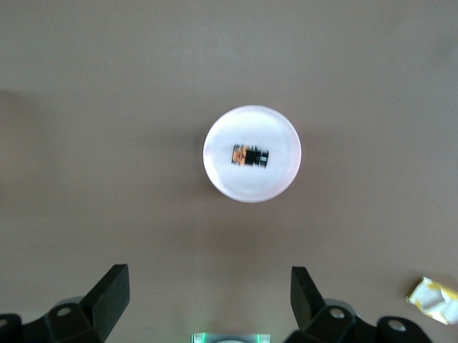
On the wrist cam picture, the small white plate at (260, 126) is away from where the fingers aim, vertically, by 10 centimetres up.
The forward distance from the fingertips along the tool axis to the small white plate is 37 centimetres.
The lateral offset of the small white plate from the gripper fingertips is 7 centimetres to the right.
